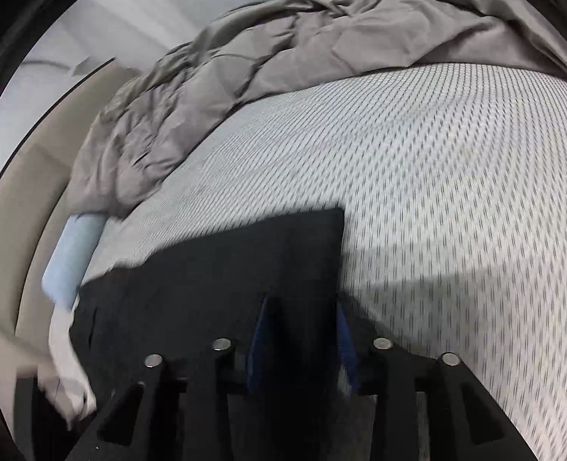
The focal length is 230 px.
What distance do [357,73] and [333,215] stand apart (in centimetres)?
23.0

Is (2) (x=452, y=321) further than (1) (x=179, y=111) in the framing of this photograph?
No

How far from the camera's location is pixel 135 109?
1.632 feet

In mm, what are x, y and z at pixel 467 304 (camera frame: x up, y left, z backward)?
(-39, -97, -88)

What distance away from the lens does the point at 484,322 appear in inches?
3.06

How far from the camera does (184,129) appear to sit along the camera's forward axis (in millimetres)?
386

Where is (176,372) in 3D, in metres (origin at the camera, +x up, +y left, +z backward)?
(-0.050, 0.040, -0.065)

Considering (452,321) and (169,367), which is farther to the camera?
(452,321)

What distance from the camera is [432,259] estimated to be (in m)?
0.11

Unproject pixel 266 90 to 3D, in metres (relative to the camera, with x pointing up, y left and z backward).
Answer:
(0.249, 0.034, -0.358)

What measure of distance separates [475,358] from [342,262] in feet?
0.34

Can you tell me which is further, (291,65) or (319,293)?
(291,65)

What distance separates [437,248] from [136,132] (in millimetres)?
627

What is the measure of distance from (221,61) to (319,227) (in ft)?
1.32

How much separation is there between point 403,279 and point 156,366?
0.422 ft

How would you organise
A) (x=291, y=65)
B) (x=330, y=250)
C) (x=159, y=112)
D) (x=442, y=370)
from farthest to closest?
(x=159, y=112), (x=291, y=65), (x=330, y=250), (x=442, y=370)

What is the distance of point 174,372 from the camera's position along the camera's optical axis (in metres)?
0.07

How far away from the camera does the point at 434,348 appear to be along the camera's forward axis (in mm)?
88

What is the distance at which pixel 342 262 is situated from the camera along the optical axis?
143 mm

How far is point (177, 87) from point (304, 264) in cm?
55.6

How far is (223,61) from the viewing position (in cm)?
34.7

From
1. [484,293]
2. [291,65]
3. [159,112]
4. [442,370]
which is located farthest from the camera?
[159,112]

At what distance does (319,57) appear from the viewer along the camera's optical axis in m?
0.28
